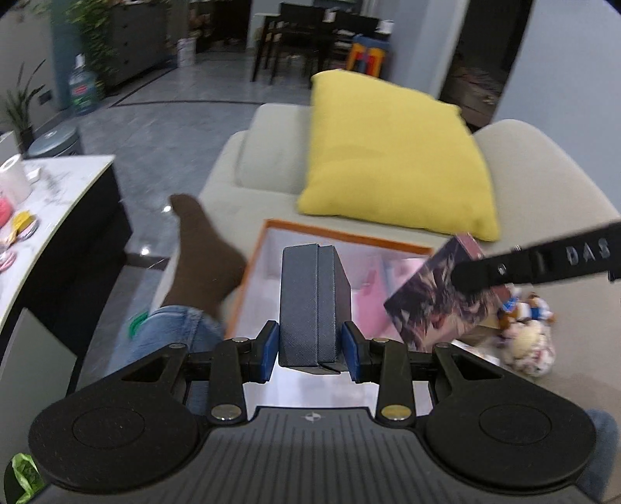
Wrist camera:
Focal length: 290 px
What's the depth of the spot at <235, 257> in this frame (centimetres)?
42.2 cm
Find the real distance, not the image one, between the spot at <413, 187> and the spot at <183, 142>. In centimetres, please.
152.4 cm
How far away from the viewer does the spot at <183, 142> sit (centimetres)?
155.7 cm
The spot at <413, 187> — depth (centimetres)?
53.1 cm
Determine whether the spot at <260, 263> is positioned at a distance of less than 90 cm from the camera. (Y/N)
Y
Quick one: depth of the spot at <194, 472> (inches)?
1.5 in
